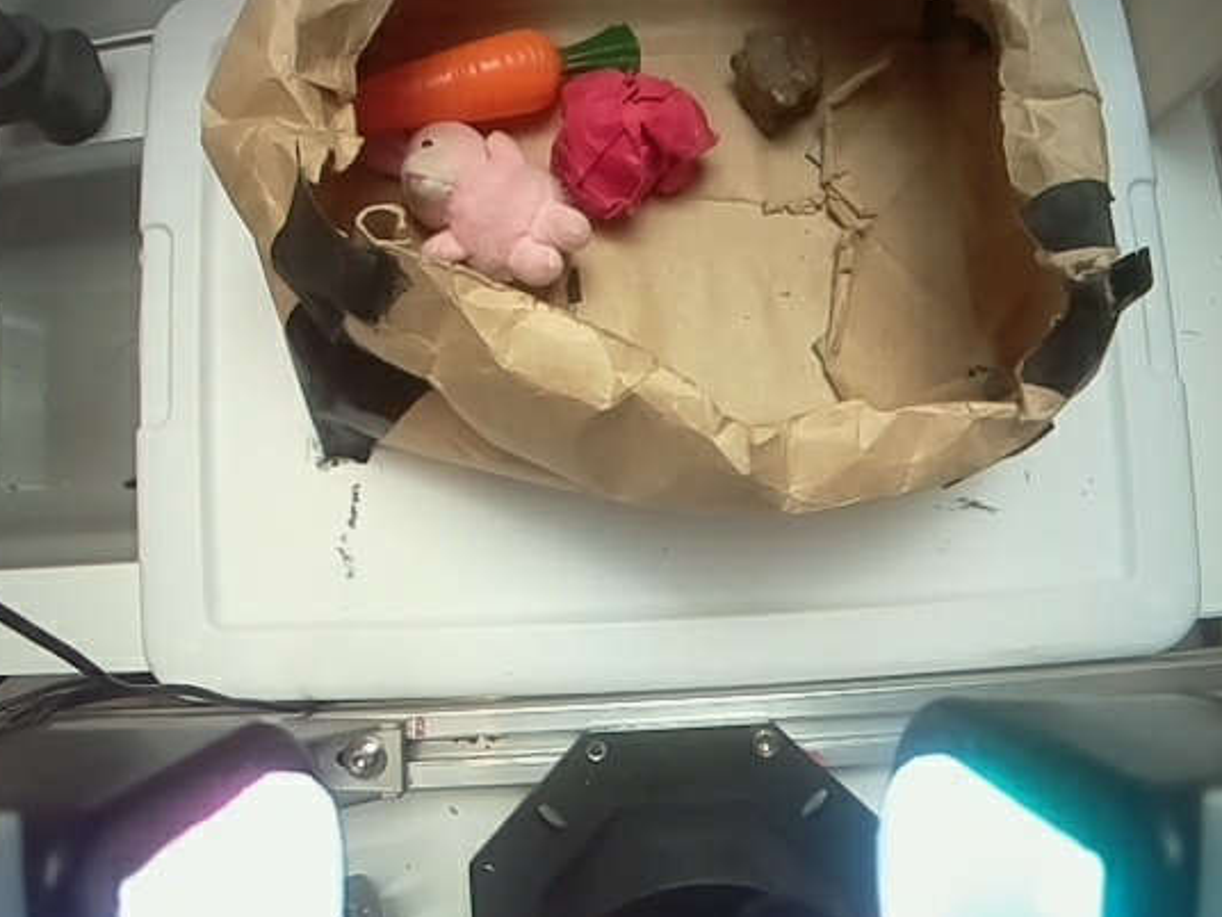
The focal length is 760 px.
width of the rock in scene:
35 millimetres
the rock z distance from camera:
277 millimetres
